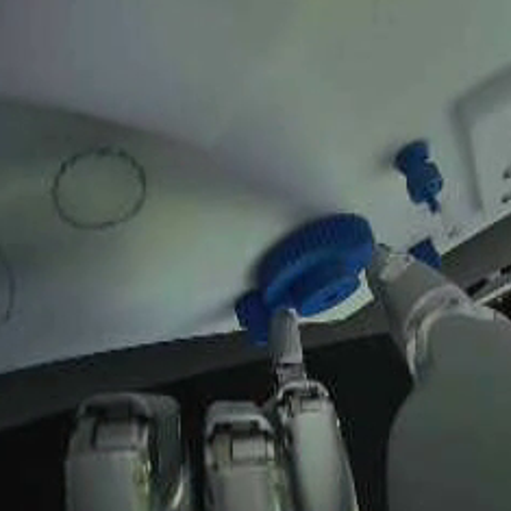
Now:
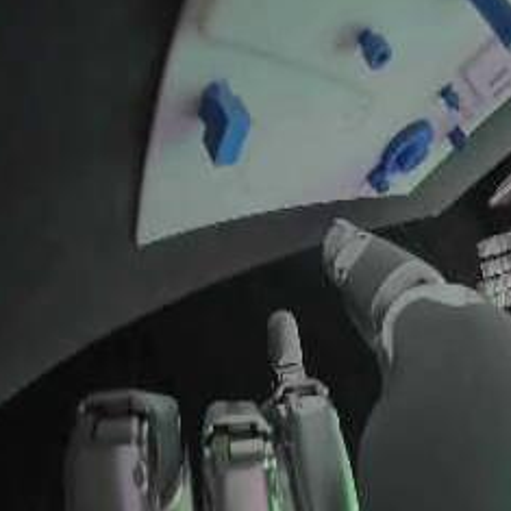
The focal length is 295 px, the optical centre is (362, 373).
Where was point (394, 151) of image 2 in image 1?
[292, 263]
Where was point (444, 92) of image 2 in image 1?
[421, 152]
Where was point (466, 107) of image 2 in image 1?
[455, 205]
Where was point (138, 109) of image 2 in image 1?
moved
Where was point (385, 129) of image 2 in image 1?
[268, 211]
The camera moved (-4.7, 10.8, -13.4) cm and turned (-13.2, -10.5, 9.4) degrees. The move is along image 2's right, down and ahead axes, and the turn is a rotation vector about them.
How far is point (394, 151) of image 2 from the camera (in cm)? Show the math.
Match in image 1: (292, 263)
Lens distortion: too large to triangulate
Estimated depth ≈ 25.0 cm
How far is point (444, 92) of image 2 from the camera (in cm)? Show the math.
Match in image 1: (421, 152)
Lens distortion: too large to triangulate
Estimated depth ≈ 21.1 cm
